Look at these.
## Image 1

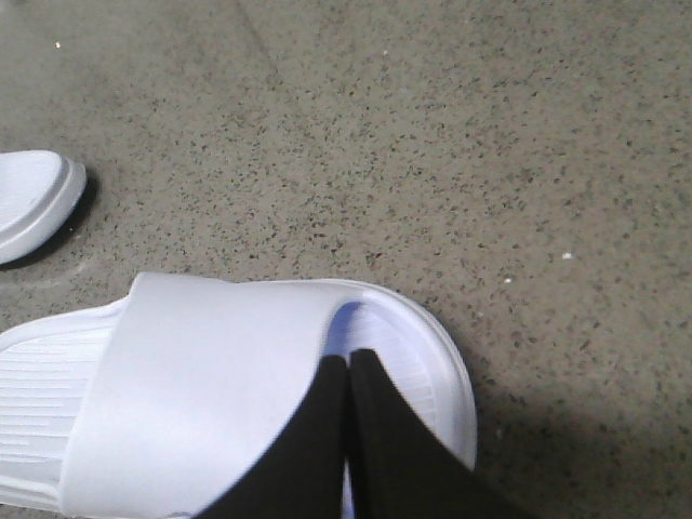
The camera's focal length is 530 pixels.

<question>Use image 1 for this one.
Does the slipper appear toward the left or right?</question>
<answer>left</answer>
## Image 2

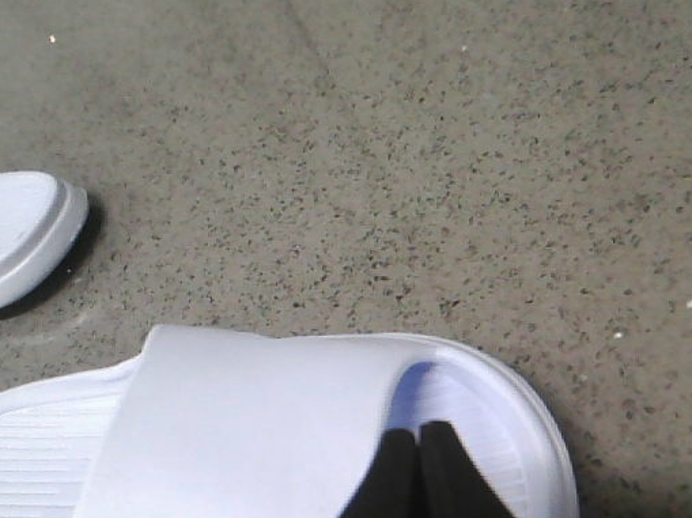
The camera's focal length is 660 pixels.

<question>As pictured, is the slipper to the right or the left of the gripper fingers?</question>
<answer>left</answer>
